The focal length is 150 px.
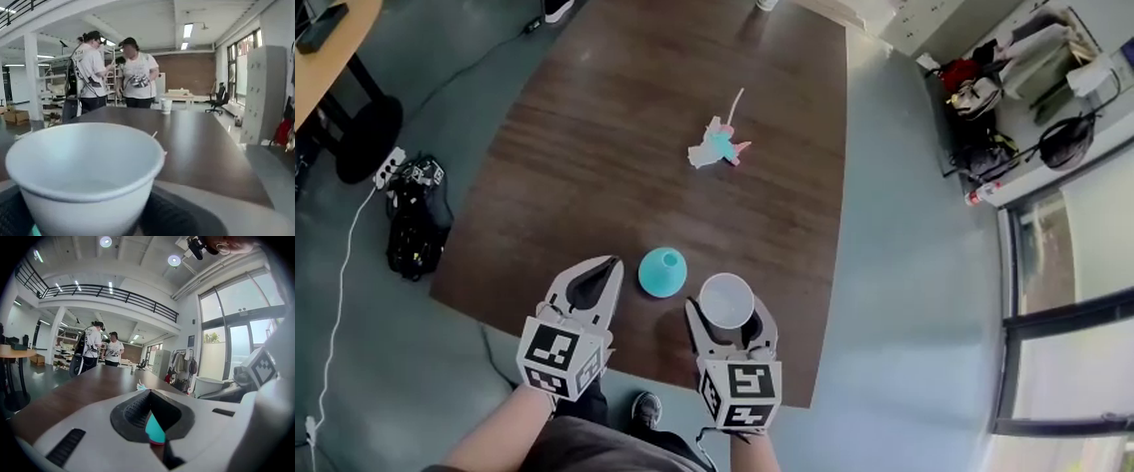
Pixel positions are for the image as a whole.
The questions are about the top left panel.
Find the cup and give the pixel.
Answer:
(86, 177)

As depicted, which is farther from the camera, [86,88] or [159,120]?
[86,88]

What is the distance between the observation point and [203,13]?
3.302 metres

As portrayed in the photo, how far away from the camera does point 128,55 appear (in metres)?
1.872

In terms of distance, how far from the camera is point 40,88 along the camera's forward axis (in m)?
3.077

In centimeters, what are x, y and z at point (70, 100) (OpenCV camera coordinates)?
(-84.8, -20.1, 151.8)

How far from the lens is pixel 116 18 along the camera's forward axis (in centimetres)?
332.9

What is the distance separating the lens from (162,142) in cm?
56.0

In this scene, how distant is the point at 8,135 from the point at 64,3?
2978mm

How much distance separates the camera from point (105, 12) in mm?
2917

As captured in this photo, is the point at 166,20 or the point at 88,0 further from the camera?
the point at 166,20

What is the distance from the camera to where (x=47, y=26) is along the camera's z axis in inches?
96.81

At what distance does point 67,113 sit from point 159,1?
2853mm

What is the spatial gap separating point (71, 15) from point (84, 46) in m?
1.529

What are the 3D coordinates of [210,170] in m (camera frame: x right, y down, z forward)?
(0.170, 0.135, 0.406)

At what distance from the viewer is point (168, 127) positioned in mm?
720

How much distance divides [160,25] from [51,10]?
292.8cm

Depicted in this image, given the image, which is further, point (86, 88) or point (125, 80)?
point (125, 80)
